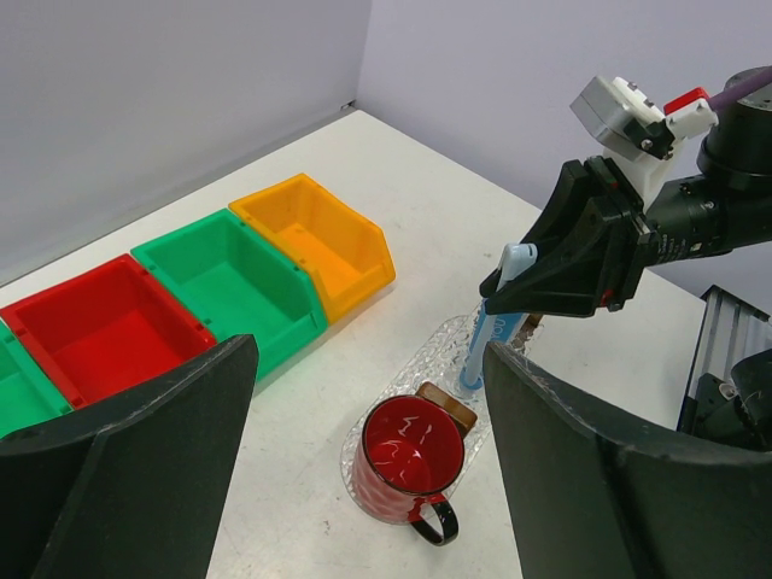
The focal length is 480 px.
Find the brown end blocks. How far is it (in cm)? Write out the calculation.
Pixel: (444, 402)
Edge pixels: (423, 383), (472, 428)
Apparent span = √((472 - 423)² + (428 - 383)²) = 67 px
Physical span ≈ 5.9 cm
Distance = focal length × physical span / apparent span = 480 × 5.9 / 67 = 42.3 cm
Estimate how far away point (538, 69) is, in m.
0.74
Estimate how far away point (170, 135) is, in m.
0.64
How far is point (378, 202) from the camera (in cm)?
74.1
